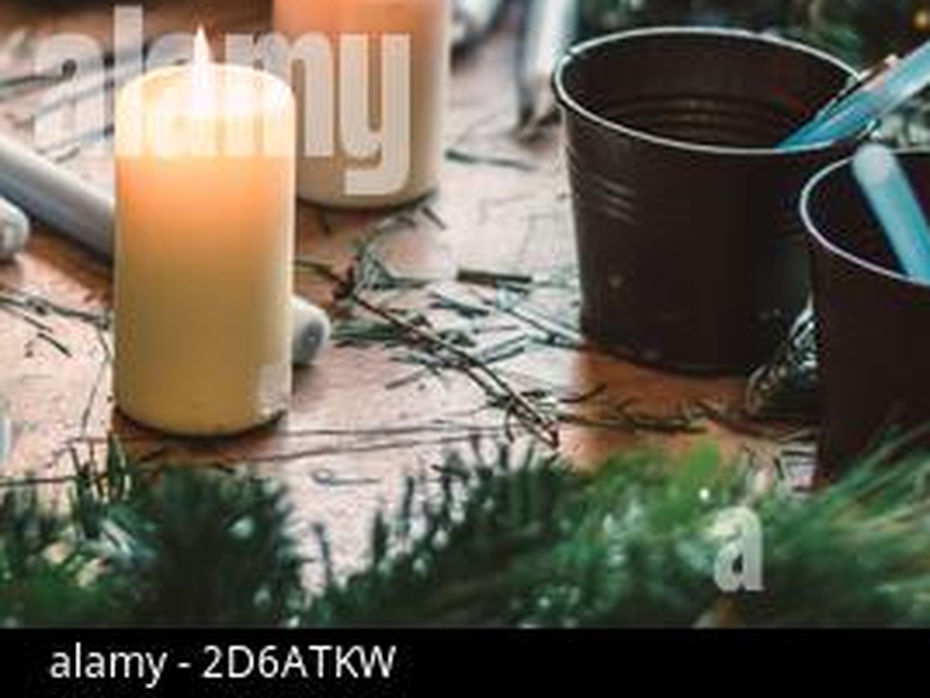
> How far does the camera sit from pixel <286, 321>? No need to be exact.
130 cm
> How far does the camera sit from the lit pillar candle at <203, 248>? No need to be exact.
128 cm
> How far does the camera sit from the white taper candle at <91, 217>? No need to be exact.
142 cm
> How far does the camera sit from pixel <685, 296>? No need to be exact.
132 cm
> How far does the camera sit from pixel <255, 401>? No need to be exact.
129 cm
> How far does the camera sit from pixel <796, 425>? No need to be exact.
130 cm
